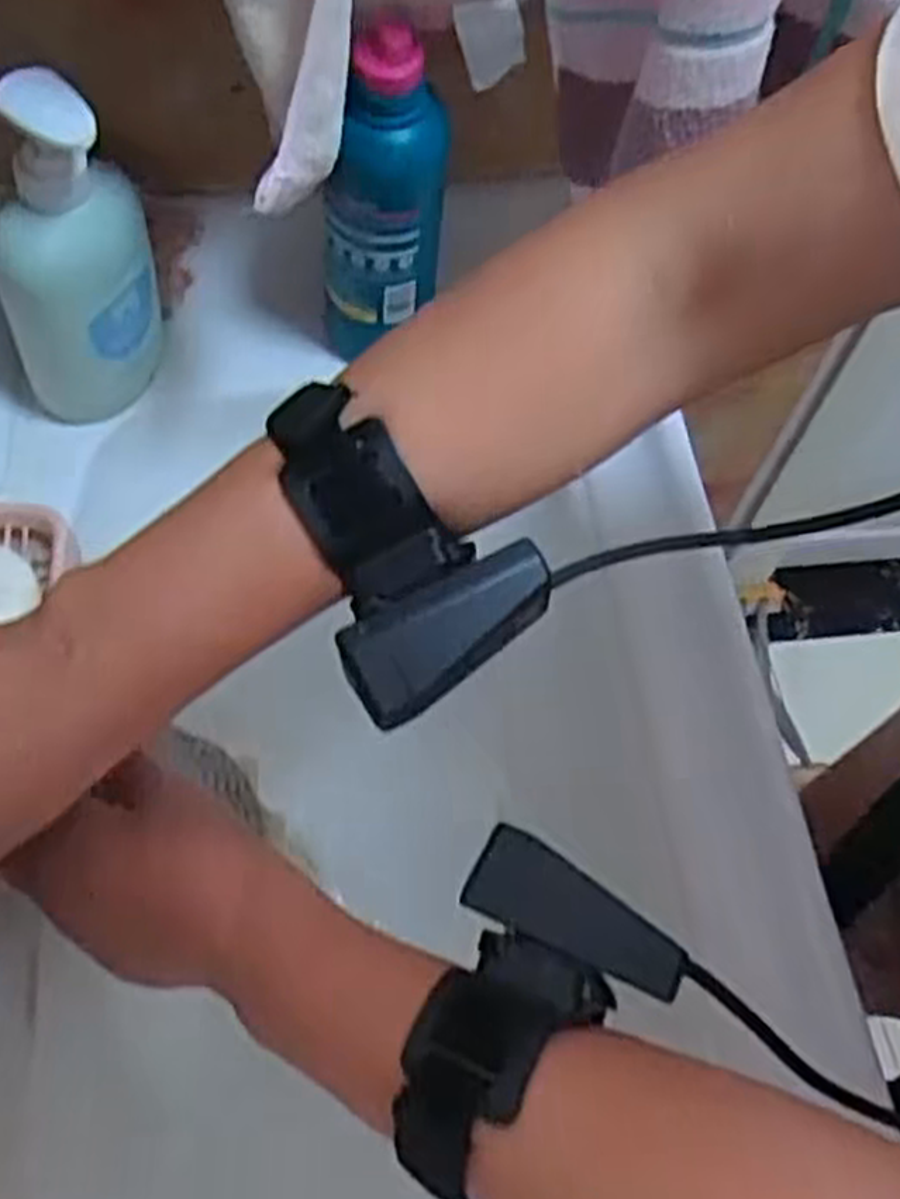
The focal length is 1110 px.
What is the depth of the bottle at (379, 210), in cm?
60.7
